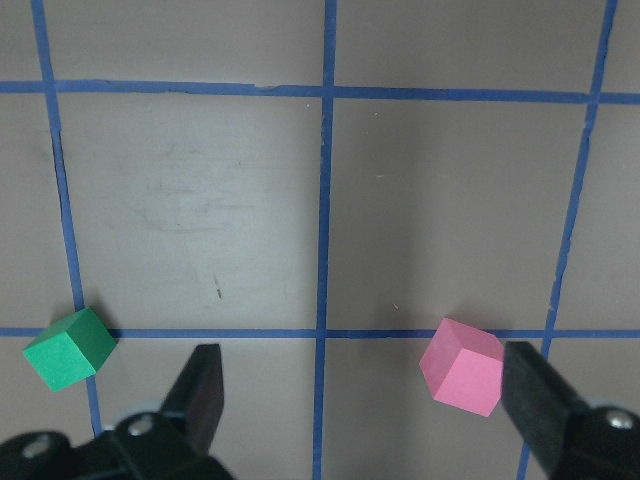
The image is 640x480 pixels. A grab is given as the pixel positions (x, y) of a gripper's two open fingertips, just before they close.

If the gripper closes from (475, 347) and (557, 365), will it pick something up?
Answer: No

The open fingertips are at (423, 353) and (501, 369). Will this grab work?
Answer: Yes

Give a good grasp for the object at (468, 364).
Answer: [[423, 355], [501, 377]]

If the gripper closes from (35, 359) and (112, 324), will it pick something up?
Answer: Yes

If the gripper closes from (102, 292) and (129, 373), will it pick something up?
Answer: No

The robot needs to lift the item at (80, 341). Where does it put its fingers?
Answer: [[52, 305], [91, 383]]

